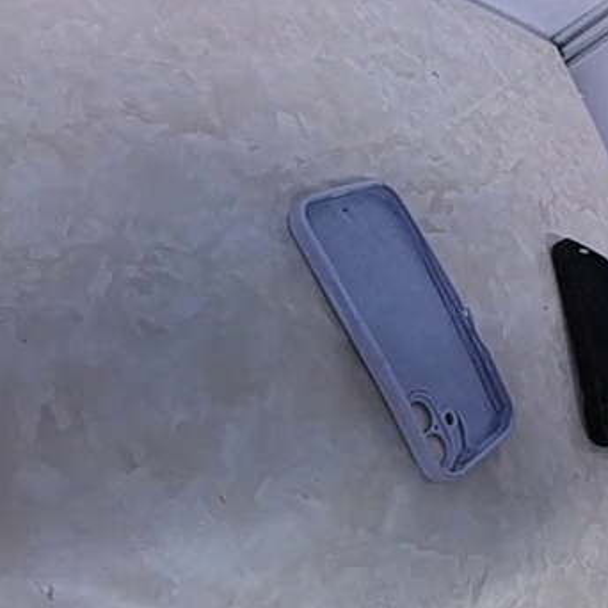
Give the pixel coordinates of a phone case.
(402, 331)

